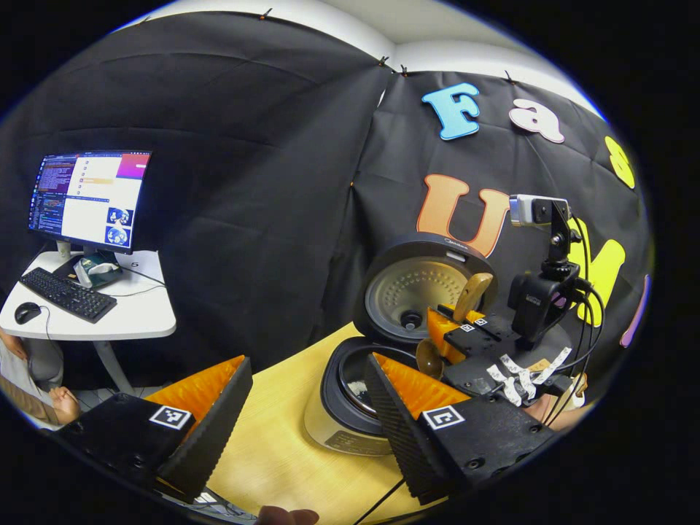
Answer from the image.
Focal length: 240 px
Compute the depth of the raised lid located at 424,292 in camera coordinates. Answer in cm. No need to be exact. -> Approximately 34 cm
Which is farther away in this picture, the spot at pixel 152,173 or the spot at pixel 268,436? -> The spot at pixel 152,173
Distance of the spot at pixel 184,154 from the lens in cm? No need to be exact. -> Approximately 48 cm
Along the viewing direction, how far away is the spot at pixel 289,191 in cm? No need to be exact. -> Approximately 72 cm
